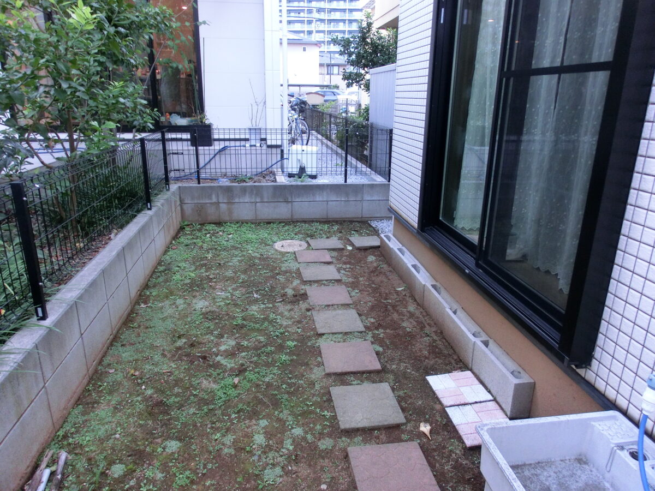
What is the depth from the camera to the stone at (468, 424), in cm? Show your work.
Opposite edges: (457, 430), (498, 405)
Real span across the line of sight ≈ 22.2 cm
Span in pixels = √((498 - 457)² + (430 - 405)²) = 48 px
Focal length ≈ 450 px
Distance from the camera = focal length × real span / span in pixels = 450 × 22.2 / 48 = 208.1 cm
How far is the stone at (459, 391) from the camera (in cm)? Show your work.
Opposite edges: (426, 377), (493, 399)
Real span across the line of sight ≈ 36.4 cm
Span in pixels = √((493 - 426)² + (399 - 377)²) = 71 px
Distance from the camera = focal length × real span / span in pixels = 450 × 36.4 / 71 = 230.7 cm
